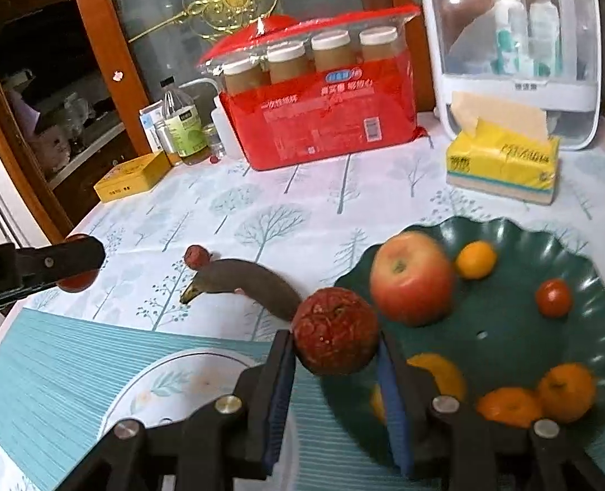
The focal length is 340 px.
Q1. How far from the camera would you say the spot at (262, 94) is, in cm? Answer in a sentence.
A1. The spot at (262, 94) sits 45.1 cm from the camera.

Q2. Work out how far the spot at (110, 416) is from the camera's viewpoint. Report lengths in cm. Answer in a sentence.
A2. The z-distance from the camera to the spot at (110, 416) is 26.4 cm.

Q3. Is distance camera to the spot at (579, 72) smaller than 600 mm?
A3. yes

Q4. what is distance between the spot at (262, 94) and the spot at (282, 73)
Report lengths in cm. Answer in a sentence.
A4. Taking depth into account, the spot at (262, 94) and the spot at (282, 73) are 4.2 cm apart.

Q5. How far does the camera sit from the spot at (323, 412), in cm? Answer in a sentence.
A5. Measured from the camera, the spot at (323, 412) is 22.5 cm away.

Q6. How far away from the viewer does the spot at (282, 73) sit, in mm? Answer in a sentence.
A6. Relative to the camera, the spot at (282, 73) sits at a depth of 438 mm.

